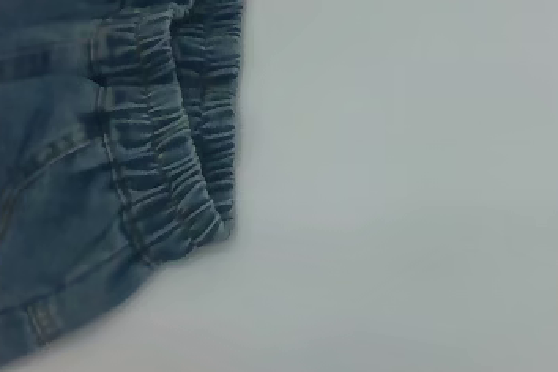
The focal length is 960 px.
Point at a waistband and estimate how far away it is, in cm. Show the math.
Pixel: (174, 111)
Edges: (101, 83), (235, 92)
Size in the image = √((235 − 101)² + (92 − 83)²) = 134 px
Real size ≈ 6.9 cm
Distance from the camera = focal length × real size / size in the image = 960 × 6.9 / 134 = 49.4 cm
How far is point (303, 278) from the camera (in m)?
0.460
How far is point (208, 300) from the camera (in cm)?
45.9
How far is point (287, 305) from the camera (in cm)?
45.3
